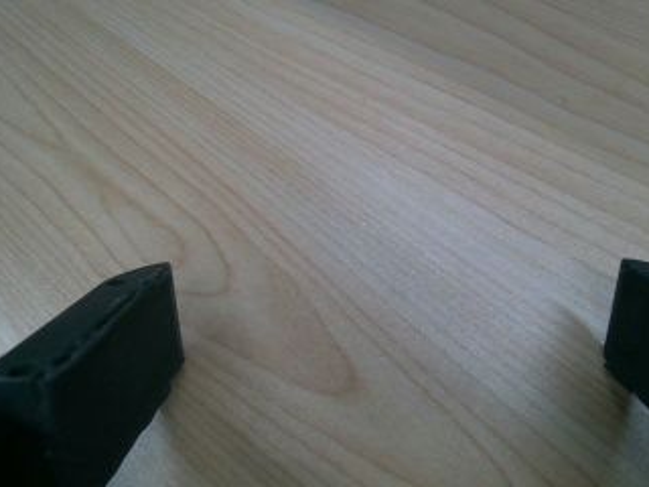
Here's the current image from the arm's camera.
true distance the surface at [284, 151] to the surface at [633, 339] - 9 cm
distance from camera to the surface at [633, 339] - 7 cm
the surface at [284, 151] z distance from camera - 12 cm
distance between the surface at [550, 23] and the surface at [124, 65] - 14 cm
